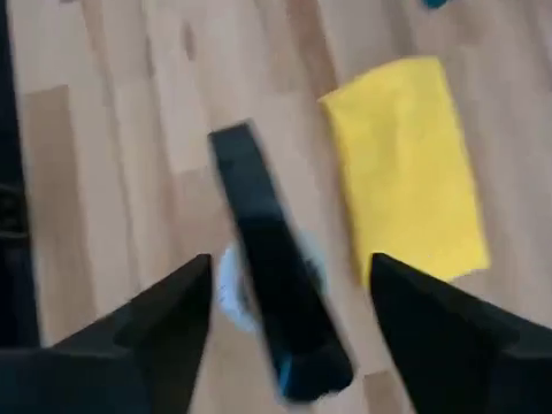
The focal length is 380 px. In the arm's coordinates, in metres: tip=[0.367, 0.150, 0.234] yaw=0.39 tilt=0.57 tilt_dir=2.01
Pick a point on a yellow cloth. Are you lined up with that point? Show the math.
Yellow cloth: at (404, 160)
Spot straight below the gripper: (283, 283)
Gap right in the image ≈ 0.110 m
Gap up in the image ≈ 0.109 m
Image right, in the arm's axes = (cos(yaw), sin(yaw)) = (cos(0.39), sin(0.39)) = (0.925, 0.380)
Image up, in the arm's axes = (-sin(yaw), cos(yaw)) = (-0.380, 0.925)
Move = gap right · image right + gap up · image up = 0.110 · (0.925, 0.380) + 0.109 · (-0.380, 0.925) = (0.060, 0.143) m
Goal = tip + move = (0.367, 0.150) + (0.060, 0.143) = (0.427, 0.293) m
Length of the move = √(0.060² + 0.143²) = 0.155 m
Lined up (within 0.02 m)? 0.155 ≥ 0.02, so no
